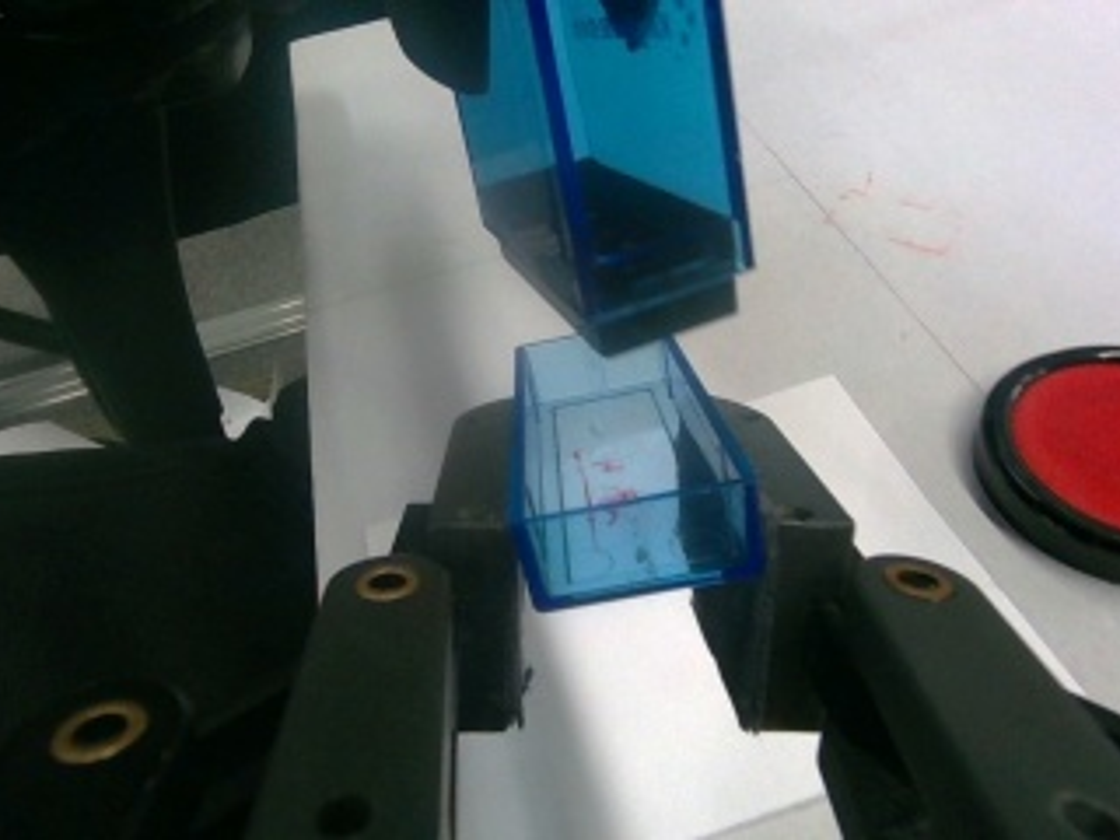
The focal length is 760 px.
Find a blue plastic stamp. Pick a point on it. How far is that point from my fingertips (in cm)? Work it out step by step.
Where the fingertips would meet: pixel (597, 463), depth ~ 11.2 cm
Blue plastic stamp: pixel (635, 516), depth ~ 7.6 cm
Ahead = object depth - fingertip depth = 7.6 - 11.2 = -3.6 cm
Right of the fingertips ~ 0.1 cm
Down from the fingertips ~ 0.3 cm
Total distance = sqrt(ahead**2 + right**2 + down**2) = sqrt((-3.6)**2 + 0.1**2 + 0.3**2) = 3.6 cm
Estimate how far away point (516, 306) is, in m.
0.275
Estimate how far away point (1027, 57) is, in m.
0.326
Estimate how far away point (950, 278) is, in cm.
25.0
